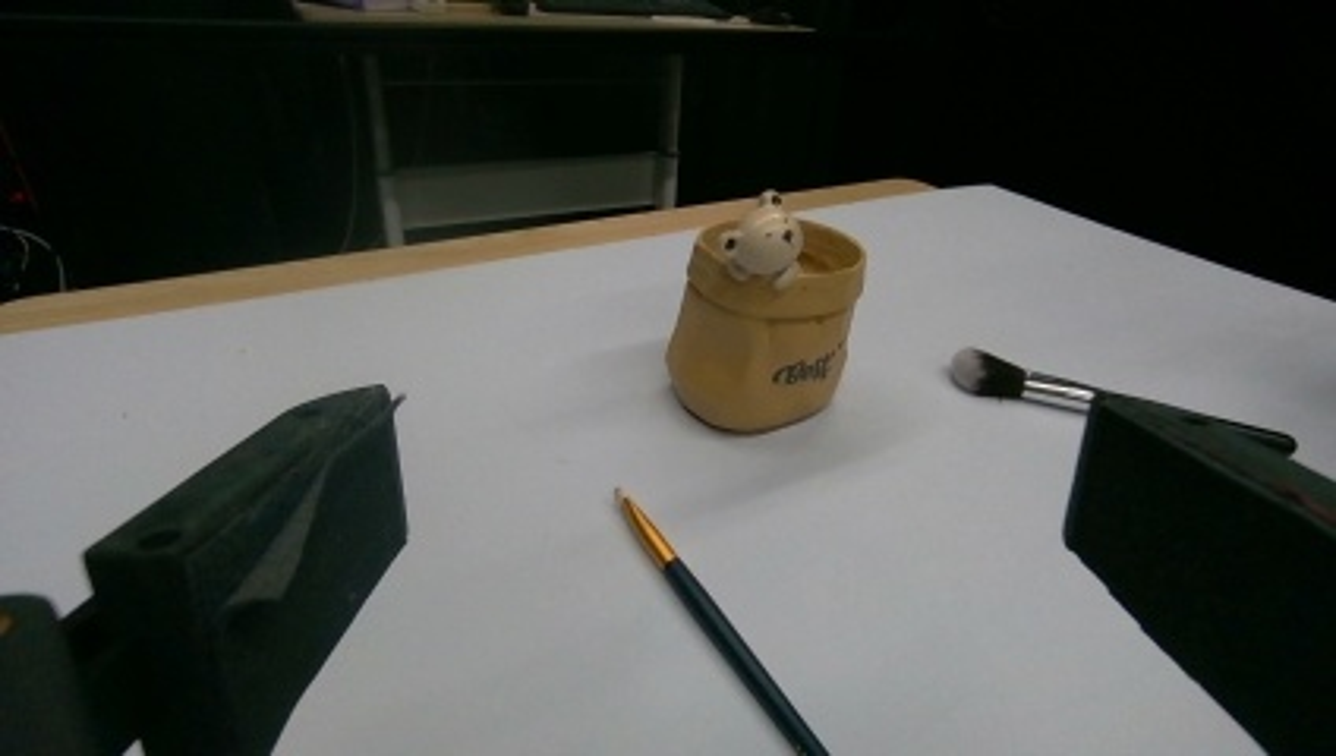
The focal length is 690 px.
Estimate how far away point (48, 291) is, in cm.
142.0
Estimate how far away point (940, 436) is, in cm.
32.1
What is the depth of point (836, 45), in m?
1.411
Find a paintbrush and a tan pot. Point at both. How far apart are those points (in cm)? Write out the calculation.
Paintbrush: at (994, 379), depth ≈ 34.6 cm
Tan pot: at (757, 344), depth ≈ 28.5 cm
Gap across the image ≈ 12.9 cm
Depth gap = 34.6 − 28.5 = 6.1 cm
Total distance = √(gap across the image² + depth gap²) = √(12.9² + 6.1²) = 14.3 cm
